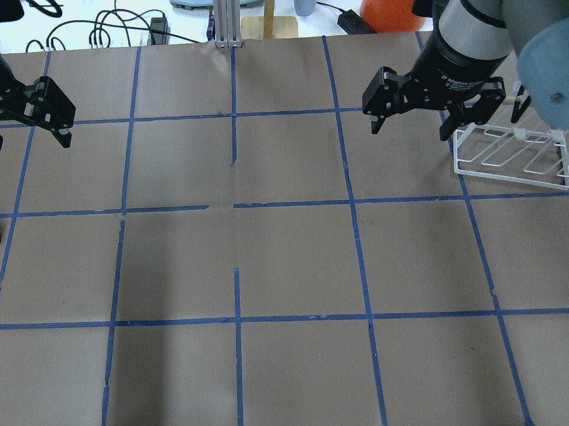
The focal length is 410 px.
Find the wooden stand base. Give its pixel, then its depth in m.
(270, 26), 1.144 m
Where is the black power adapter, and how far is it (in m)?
(352, 23), 1.154 m
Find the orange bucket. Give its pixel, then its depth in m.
(383, 16), 1.102 m
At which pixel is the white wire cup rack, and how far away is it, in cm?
(545, 158), 88.7 cm
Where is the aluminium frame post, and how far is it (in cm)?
(227, 13), 97.0 cm
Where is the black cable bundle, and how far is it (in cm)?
(154, 23), 121.9 cm
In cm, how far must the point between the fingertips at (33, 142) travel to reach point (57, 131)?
5.9
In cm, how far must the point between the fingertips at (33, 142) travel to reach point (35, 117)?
7.8
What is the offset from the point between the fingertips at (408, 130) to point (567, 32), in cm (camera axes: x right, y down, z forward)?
-3.9, 0.2, -31.1
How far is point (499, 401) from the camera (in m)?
0.71
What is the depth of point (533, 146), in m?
0.90
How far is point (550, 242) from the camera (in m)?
0.81
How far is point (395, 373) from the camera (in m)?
0.73
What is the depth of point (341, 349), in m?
0.75
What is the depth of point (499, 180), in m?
0.87
